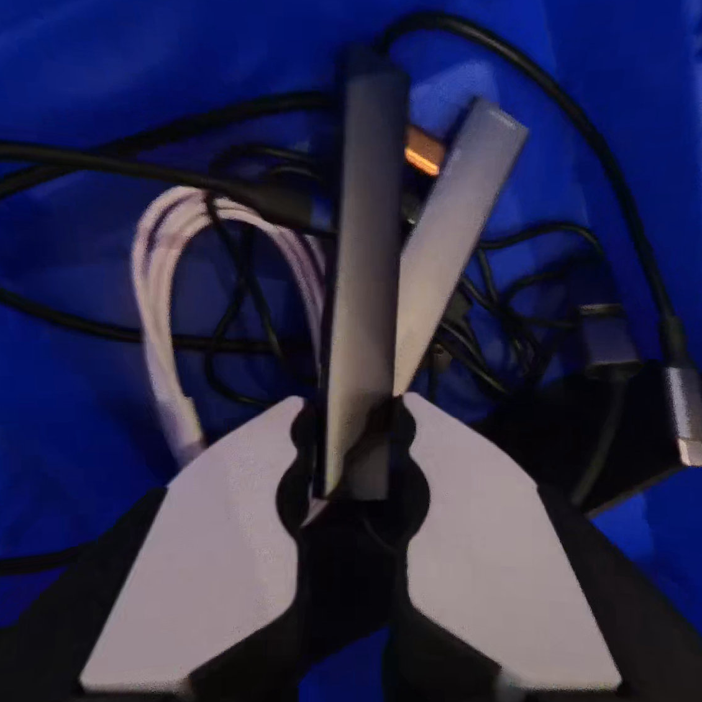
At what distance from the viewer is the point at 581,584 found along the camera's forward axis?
0.069 meters

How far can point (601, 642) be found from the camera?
6.0 centimetres

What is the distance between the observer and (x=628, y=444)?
0.468 ft

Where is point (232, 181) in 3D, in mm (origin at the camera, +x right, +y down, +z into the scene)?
(-27, -37, 127)

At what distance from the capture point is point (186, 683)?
0.182 ft

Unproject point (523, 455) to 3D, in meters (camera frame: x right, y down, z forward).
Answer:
(0.057, 0.036, 0.158)

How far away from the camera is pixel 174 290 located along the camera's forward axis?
170mm

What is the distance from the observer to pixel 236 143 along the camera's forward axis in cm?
16.7

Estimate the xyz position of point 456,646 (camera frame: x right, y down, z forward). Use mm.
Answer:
(14, 40, 60)

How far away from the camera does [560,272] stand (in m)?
0.190

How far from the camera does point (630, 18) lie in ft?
0.493

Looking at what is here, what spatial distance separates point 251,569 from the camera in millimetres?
72
